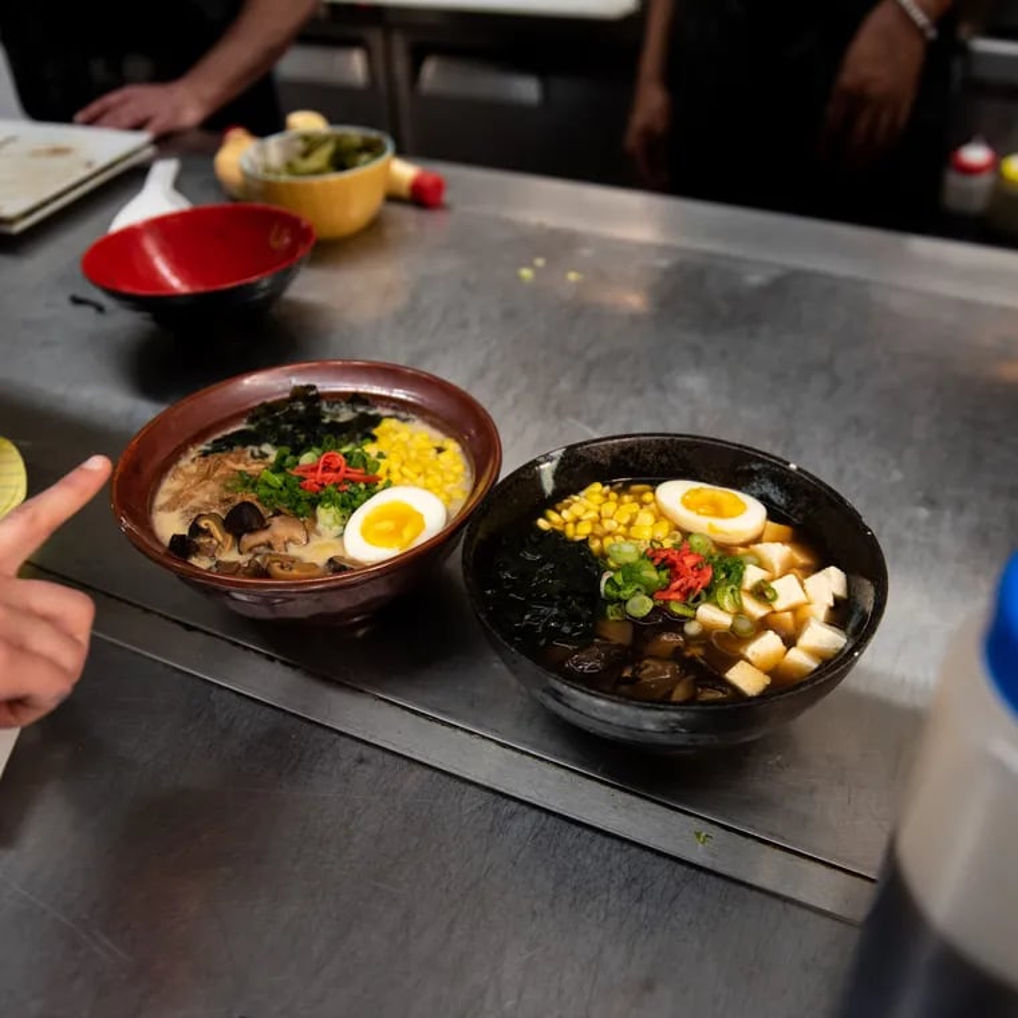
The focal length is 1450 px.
- Please tell me the depth of the white spoon as seen from the camera.
- Its depth is about 110.4 centimeters.
- Can you tell how far the soft-boiled egg half at pixel (711, 511) is from the camera?
- The soft-boiled egg half at pixel (711, 511) sits about 73.0 centimeters away.
- please estimate depth for the yellow ceramic bowl at pixel (319, 190)
- That's 105.1 centimeters.
